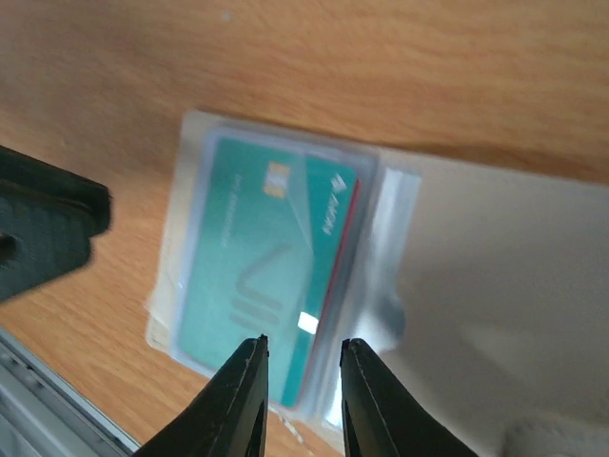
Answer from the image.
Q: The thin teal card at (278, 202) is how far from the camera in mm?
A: Depth: 128mm.
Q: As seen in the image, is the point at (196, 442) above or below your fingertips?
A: The point at (196, 442) appears below the fingertips in the image.
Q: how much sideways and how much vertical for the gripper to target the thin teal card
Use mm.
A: Move the gripper 9mm left and 23mm up.
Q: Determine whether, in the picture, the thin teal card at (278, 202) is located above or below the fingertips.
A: The thin teal card at (278, 202) appears above the fingertips in the picture.
